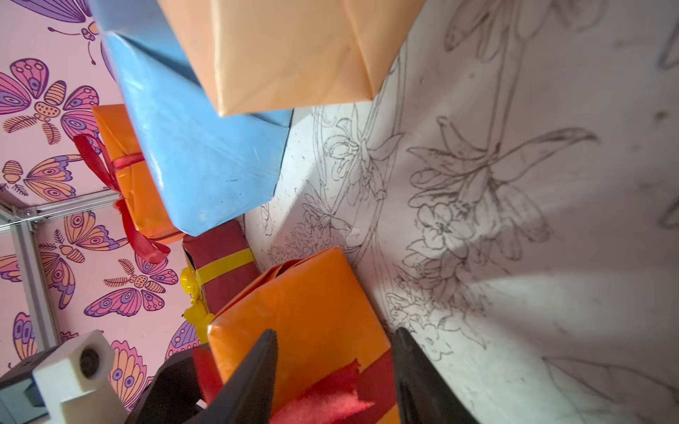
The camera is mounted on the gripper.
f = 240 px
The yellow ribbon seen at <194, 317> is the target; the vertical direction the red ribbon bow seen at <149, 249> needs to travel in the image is down.
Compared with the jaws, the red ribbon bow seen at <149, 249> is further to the left in the image.
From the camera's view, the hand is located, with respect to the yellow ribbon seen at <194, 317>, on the right.
